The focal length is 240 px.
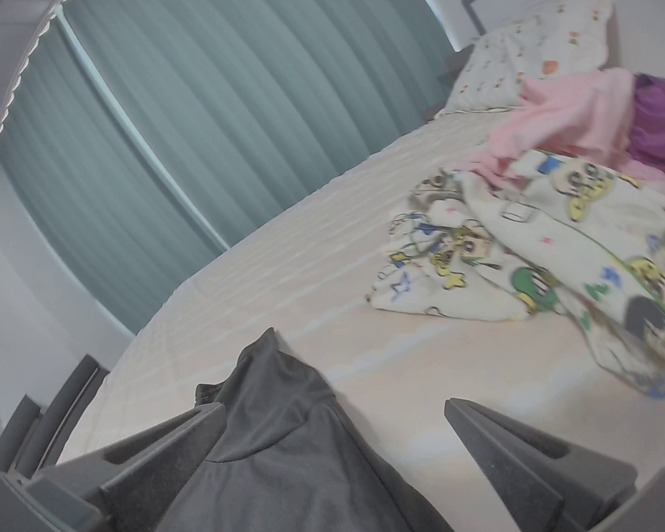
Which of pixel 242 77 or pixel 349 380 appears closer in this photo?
pixel 349 380

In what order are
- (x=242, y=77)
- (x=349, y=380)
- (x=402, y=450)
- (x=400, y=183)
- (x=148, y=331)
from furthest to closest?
(x=242, y=77) → (x=148, y=331) → (x=400, y=183) → (x=349, y=380) → (x=402, y=450)

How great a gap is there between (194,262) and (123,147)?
2.995ft

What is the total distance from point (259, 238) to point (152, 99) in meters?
1.148

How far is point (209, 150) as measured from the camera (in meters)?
1.228

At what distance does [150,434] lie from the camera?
0.164ft

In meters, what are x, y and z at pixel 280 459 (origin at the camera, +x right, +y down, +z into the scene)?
(-0.036, 0.133, 0.135)

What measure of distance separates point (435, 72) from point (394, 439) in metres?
1.629

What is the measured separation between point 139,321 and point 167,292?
57.6cm

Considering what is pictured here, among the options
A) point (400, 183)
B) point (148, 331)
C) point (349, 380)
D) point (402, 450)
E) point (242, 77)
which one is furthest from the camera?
point (242, 77)

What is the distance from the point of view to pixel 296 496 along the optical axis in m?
0.107

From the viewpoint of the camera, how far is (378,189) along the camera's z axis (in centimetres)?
53.3

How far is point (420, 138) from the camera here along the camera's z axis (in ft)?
2.511

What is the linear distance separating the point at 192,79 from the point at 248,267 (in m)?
1.223

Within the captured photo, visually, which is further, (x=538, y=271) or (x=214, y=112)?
(x=214, y=112)

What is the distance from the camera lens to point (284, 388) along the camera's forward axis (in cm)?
18.7

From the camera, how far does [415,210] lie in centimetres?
22.8

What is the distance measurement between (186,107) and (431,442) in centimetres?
164.2

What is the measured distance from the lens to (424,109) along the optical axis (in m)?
1.194

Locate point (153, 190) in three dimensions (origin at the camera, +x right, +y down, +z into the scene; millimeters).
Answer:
(-1141, -503, 1301)

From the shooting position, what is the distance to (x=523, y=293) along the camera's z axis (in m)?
0.126

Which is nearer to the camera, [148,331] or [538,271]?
[538,271]

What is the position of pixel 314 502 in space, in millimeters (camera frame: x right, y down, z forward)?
(-10, 133, 99)
